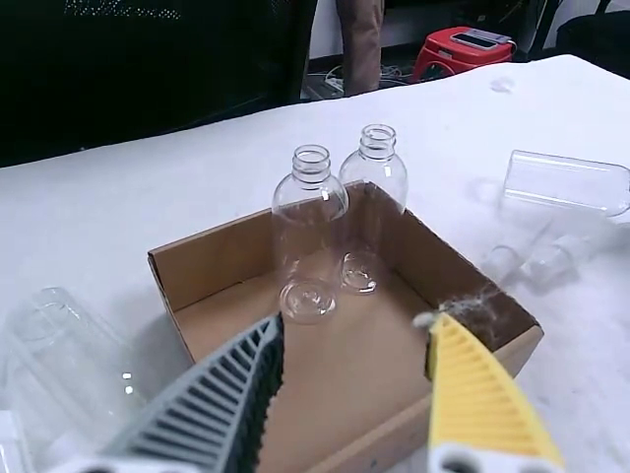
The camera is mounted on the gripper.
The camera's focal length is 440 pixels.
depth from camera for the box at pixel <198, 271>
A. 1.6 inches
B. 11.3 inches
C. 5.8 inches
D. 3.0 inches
B. 11.3 inches
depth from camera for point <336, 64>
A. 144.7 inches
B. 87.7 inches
B. 87.7 inches
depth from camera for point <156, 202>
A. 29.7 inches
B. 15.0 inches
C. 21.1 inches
B. 15.0 inches
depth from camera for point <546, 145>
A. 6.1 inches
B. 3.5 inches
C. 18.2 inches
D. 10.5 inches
C. 18.2 inches
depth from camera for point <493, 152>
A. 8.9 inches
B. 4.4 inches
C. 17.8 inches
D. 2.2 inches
C. 17.8 inches
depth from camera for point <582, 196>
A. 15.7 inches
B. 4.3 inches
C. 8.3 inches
A. 15.7 inches
